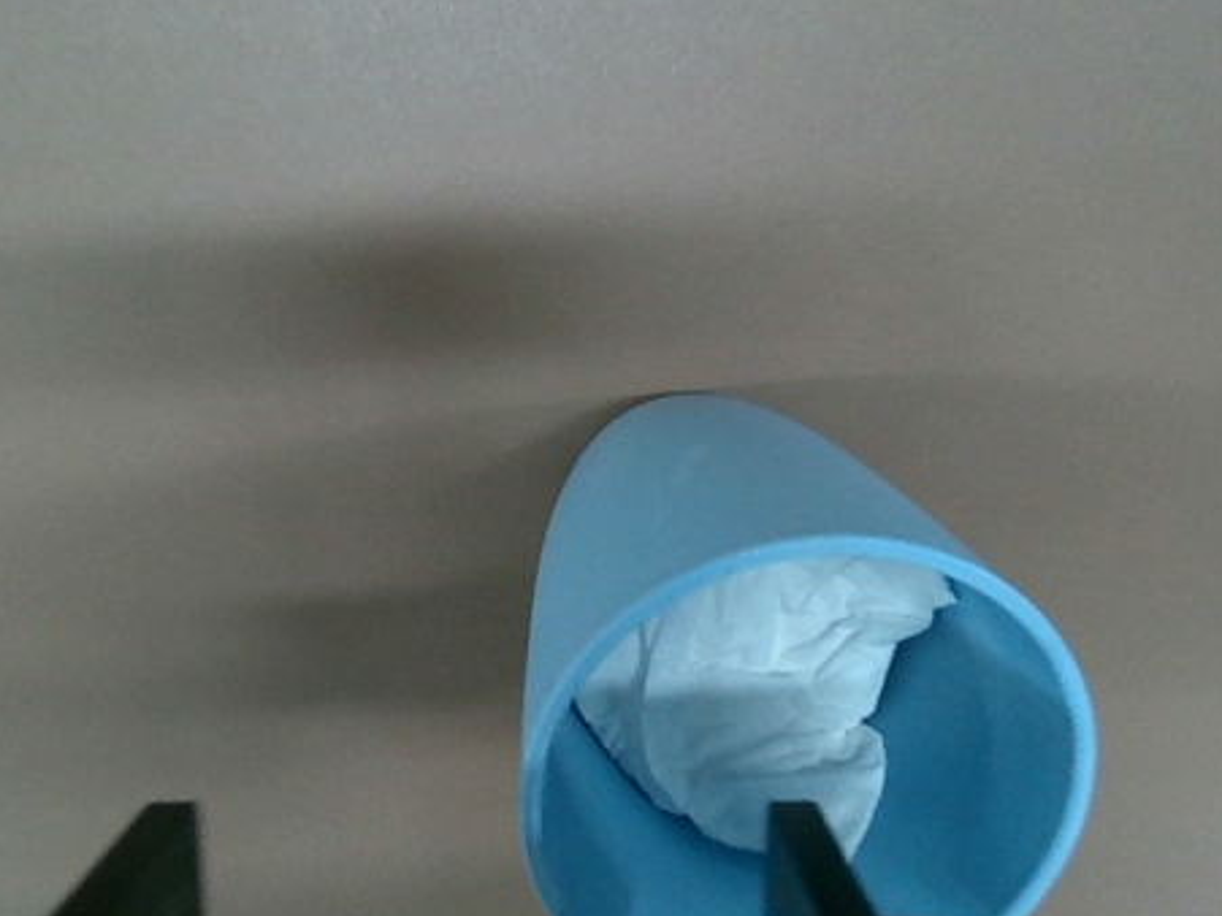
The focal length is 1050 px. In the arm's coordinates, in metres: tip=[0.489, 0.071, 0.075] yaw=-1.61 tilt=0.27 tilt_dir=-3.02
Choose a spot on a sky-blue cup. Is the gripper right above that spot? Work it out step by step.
Sky-blue cup: at (694, 489)
Spot straight below the gripper: (488, 582)
Gap right in the image ≈ 0.034 m
Gap up in the image ≈ 0.052 m
Image right, in the arm's axes = (cos(yaw), sin(yaw)) = (cos(-1.61), sin(-1.61)) = (-0.039, -0.999)
Image up, in the arm's axes = (-sin(yaw), cos(yaw)) = (0.999, -0.039)
Move = gap right × image right + gap up × image up = 0.034 × (-0.039, -0.999) + 0.052 × (0.999, -0.039) = (0.051, -0.036) m
New position = tip + move = (0.489, 0.071) + (0.051, -0.036) = (0.540, 0.035) m
Distance to move = √(0.051² + (-0.036)²) = 0.062 m
Lined up (within 0.02 m)? 0.062 ≥ 0.02, so no
